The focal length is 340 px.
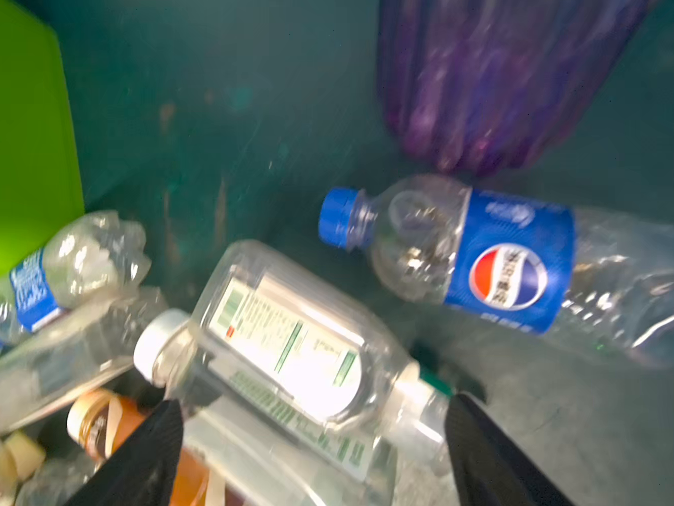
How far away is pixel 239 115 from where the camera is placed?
9.58 inches

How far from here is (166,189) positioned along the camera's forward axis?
0.258 m

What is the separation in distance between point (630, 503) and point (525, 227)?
0.143 meters

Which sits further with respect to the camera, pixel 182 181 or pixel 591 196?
pixel 182 181

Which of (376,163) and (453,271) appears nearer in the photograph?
(453,271)

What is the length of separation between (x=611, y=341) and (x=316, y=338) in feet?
0.384

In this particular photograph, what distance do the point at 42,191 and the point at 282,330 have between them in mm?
232

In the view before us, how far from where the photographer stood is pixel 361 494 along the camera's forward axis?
6.40 inches

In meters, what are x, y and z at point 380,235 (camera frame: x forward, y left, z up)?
(0.174, -0.021, 0.009)

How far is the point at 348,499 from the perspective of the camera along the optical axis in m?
0.161

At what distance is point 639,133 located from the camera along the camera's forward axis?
0.188 meters

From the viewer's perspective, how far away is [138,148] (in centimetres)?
26.5

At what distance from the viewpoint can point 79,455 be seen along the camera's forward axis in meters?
0.252

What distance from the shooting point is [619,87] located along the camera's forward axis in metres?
0.190

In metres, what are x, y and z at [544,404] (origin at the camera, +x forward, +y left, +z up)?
(0.199, -0.108, -0.073)

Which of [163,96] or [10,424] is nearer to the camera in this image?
[10,424]

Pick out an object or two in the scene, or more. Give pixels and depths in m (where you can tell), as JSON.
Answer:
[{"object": "ribbed vase", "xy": [499, 47]}, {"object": "pepsi bottle", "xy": [509, 268], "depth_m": 0.150}, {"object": "clear white-capped bottle", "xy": [289, 357]}]

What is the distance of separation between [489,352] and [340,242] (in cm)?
10.2
